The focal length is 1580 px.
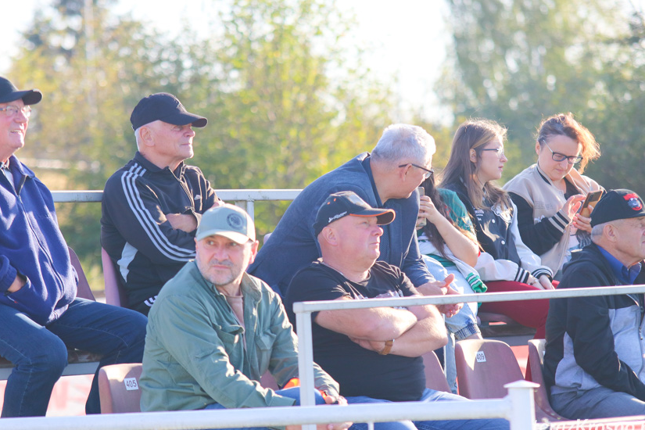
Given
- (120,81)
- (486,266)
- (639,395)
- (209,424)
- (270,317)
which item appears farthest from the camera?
(120,81)

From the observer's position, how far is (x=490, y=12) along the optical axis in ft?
188

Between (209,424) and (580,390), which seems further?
(580,390)

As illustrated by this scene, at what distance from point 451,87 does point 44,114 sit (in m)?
15.0

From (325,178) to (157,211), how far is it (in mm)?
826

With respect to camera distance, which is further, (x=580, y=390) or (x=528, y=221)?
(x=528, y=221)

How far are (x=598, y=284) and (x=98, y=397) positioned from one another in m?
2.27

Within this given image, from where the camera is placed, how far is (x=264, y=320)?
19.2 feet

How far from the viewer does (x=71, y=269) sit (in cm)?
704

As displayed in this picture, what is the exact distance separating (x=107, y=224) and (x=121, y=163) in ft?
92.5

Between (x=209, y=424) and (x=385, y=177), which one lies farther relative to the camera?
(x=385, y=177)

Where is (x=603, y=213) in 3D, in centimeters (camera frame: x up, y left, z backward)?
(1, -133, -748)

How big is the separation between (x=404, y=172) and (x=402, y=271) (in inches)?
20.3

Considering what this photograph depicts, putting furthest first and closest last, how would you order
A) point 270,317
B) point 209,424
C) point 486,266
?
point 486,266 > point 270,317 > point 209,424

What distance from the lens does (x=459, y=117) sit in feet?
150

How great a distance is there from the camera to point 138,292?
758 cm

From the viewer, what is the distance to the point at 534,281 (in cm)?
909

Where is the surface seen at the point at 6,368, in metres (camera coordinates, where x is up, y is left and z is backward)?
(-0.67, 1.37, -6.83)

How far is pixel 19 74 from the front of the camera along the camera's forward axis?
1915 inches

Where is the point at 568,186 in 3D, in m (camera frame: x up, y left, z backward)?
(0.19, -1.64, -10.50)

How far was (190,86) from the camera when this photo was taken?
36.8 meters

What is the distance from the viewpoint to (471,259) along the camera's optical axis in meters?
8.54

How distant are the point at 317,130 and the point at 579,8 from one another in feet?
79.7
